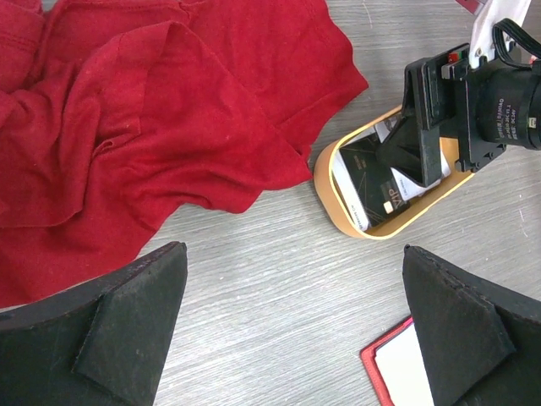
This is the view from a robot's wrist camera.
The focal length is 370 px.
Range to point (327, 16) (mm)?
370
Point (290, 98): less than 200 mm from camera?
No.
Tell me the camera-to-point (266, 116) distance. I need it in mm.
337
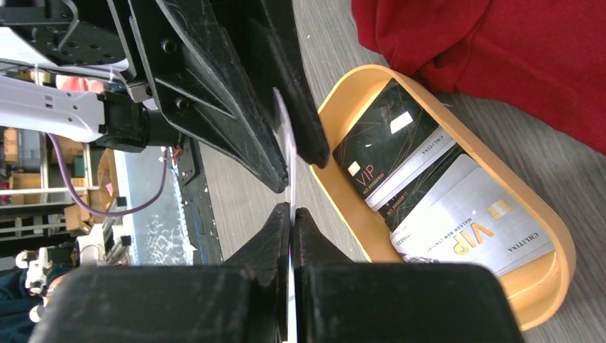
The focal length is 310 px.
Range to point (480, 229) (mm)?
190
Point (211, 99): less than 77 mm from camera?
No.
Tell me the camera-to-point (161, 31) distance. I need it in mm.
132
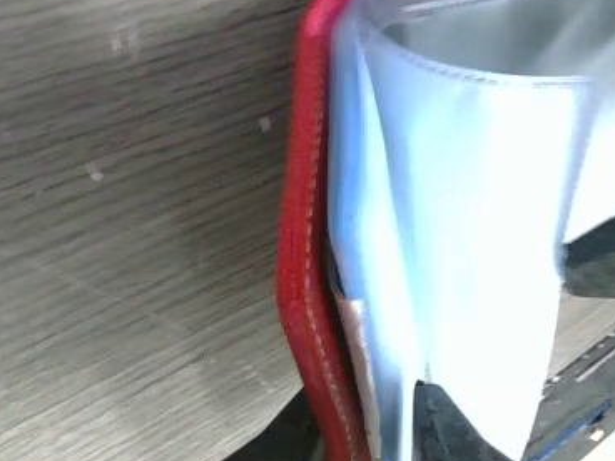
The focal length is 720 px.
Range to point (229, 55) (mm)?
135
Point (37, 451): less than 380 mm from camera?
Yes.
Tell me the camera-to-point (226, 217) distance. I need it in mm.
152
